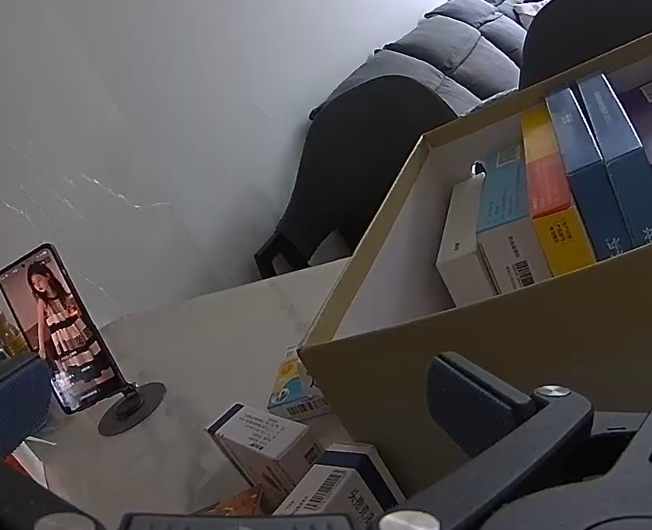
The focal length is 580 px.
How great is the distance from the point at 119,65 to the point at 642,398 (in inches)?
44.11

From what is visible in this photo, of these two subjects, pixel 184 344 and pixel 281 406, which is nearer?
pixel 281 406

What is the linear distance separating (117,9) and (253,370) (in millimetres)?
921

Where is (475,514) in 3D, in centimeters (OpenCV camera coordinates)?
(1.8, 3.0, 6.4)

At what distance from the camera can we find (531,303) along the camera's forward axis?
0.696ft

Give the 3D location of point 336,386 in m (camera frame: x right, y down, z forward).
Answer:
(0.006, 0.056, 0.269)

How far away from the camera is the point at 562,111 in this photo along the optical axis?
0.383 metres

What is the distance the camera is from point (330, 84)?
1686mm

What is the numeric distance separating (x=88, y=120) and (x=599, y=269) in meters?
1.007

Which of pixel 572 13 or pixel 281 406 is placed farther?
pixel 572 13

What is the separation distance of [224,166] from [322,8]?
82.2 cm

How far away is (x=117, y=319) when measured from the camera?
923 mm

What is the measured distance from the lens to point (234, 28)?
1396mm

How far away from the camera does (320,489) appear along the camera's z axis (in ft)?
0.786

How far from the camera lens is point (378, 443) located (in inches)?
10.95

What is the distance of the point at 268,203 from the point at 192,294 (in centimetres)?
33.1

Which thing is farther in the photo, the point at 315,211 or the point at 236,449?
the point at 315,211

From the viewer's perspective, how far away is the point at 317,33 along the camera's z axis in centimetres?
170.0

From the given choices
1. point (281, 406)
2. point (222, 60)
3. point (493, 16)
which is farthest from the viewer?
point (493, 16)

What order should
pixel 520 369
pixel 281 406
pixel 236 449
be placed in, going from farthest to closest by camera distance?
pixel 281 406 → pixel 236 449 → pixel 520 369

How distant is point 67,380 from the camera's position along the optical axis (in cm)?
54.2

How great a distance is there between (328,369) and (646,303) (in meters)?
0.141

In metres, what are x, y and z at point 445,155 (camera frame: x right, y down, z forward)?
(0.104, -0.091, 0.493)
